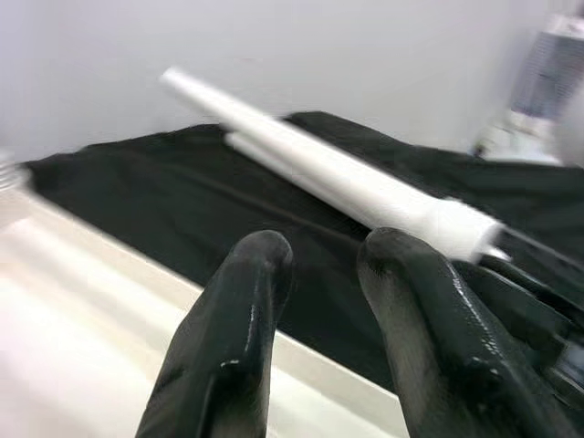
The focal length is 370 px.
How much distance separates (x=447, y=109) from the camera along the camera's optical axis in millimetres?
856

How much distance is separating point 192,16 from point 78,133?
0.185 meters

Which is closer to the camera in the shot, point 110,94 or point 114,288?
point 114,288

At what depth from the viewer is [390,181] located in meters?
0.295

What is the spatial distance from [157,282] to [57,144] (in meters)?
0.241

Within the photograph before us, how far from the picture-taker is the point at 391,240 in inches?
3.32

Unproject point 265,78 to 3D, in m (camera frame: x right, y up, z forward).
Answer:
(-0.042, 0.199, 0.524)

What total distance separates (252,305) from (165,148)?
447 mm

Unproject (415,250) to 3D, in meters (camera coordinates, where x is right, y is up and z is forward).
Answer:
(0.025, -0.007, 0.077)

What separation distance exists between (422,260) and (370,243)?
0.064ft

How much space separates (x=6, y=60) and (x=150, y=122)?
0.143 m

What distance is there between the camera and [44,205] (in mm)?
318

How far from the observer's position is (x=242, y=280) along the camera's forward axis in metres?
0.069

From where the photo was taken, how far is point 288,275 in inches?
3.44

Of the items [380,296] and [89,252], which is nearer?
[380,296]

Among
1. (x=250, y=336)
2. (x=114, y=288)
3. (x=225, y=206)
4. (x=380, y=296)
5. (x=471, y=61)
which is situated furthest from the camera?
(x=471, y=61)

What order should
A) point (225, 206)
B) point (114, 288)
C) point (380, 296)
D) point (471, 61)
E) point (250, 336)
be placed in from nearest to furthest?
1. point (250, 336)
2. point (380, 296)
3. point (114, 288)
4. point (225, 206)
5. point (471, 61)

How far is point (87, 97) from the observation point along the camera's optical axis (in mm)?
395

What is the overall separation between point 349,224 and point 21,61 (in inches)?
13.86

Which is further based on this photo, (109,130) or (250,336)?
(109,130)

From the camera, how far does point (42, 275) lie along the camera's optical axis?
284 millimetres

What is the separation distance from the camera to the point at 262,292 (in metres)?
0.067

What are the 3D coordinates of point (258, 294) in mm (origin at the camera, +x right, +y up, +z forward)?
(-7, -14, 66)
